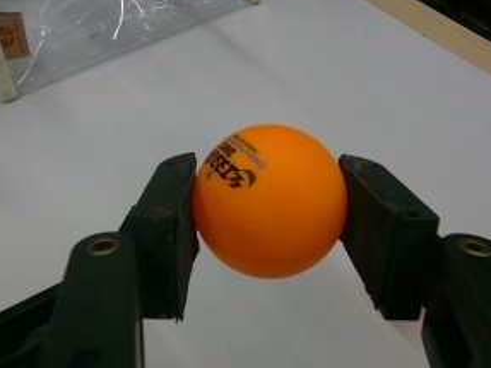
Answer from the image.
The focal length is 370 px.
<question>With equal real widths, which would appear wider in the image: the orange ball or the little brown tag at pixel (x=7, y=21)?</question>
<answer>the orange ball</answer>
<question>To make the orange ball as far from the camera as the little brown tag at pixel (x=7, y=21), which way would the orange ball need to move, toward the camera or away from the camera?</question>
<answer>away from the camera</answer>
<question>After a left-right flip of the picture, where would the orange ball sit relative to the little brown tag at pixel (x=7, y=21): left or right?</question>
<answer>left</answer>
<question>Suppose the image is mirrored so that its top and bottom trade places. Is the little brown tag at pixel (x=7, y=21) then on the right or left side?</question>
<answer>left</answer>
